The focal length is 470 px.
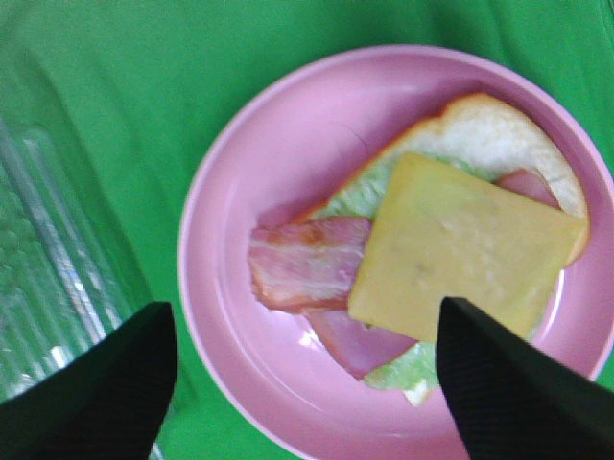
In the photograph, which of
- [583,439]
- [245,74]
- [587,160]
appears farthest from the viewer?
[245,74]

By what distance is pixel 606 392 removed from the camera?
0.08 meters

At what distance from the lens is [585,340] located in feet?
0.76

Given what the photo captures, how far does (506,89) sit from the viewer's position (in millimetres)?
210

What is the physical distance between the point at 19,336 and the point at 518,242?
0.881ft

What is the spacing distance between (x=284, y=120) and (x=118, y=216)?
0.350 ft

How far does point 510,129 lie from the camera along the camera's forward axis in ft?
0.70

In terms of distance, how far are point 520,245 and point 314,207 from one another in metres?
0.10

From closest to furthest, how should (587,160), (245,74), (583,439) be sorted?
(583,439), (587,160), (245,74)

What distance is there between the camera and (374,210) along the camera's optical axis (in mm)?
220

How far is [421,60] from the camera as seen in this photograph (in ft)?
0.68

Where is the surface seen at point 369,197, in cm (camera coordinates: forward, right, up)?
(21.9, 3.0, 0.5)

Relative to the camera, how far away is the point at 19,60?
0.818 ft

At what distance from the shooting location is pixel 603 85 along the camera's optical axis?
0.23 metres

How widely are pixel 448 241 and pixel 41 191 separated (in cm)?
21.3

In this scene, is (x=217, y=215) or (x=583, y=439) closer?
(x=583, y=439)

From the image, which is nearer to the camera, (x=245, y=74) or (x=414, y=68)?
(x=414, y=68)

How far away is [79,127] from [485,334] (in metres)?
0.23

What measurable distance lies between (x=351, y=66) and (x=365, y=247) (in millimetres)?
82

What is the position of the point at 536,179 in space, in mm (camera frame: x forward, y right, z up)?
(209, 101, 13)

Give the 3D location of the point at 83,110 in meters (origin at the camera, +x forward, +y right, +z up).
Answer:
(0.251, -0.116, 0.052)

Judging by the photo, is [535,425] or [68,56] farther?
[68,56]

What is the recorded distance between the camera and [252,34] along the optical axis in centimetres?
24.1
